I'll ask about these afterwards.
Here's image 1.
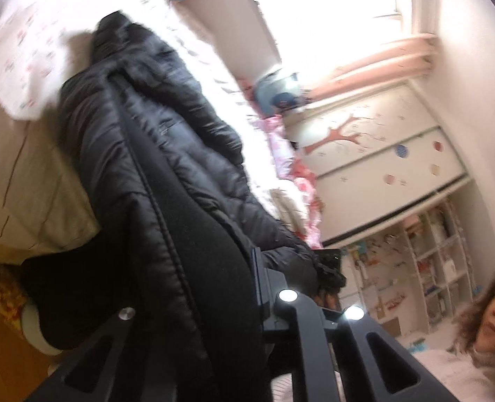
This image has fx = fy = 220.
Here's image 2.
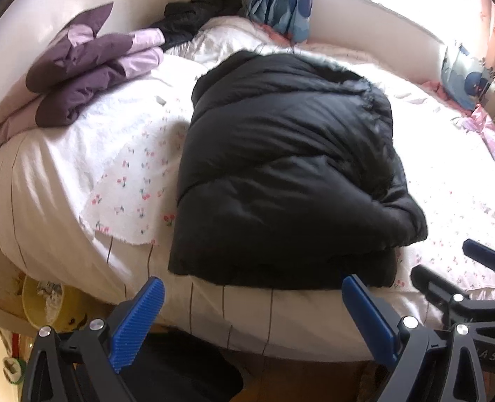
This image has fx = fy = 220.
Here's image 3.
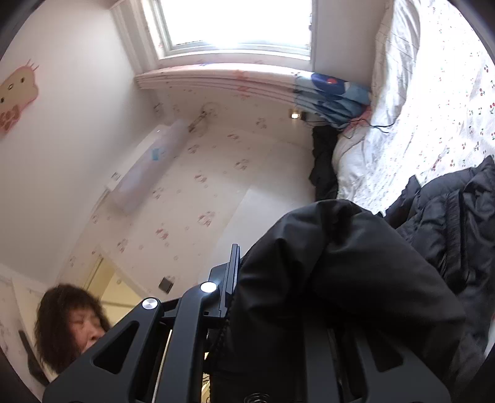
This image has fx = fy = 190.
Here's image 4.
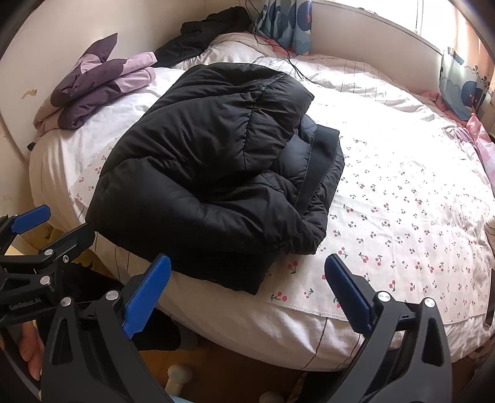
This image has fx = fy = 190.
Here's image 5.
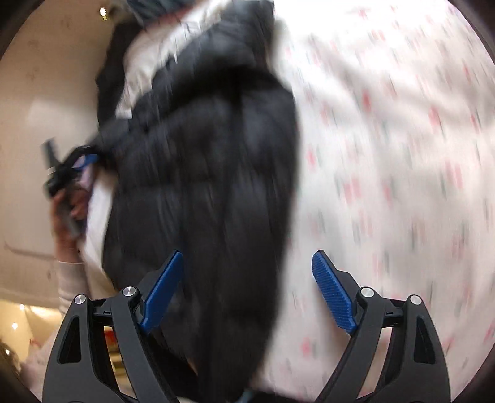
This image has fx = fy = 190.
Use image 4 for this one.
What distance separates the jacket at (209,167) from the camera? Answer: 0.21 metres
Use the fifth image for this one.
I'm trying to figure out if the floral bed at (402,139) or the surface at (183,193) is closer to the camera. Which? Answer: the floral bed at (402,139)
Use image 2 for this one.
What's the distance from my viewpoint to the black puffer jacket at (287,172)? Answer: 0.15 metres
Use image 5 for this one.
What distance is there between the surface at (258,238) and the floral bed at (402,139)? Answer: 0.15 metres
